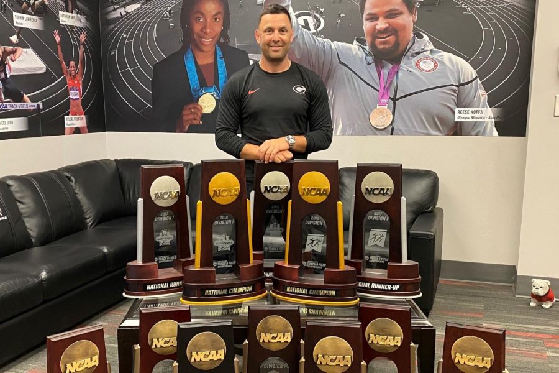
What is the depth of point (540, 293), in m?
3.521
